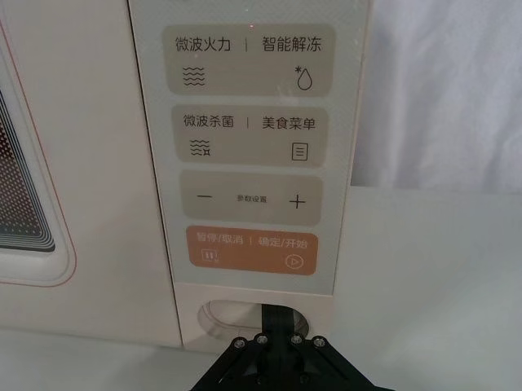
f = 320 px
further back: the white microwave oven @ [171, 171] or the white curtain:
the white curtain
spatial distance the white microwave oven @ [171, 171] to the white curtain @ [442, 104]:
44.4 centimetres
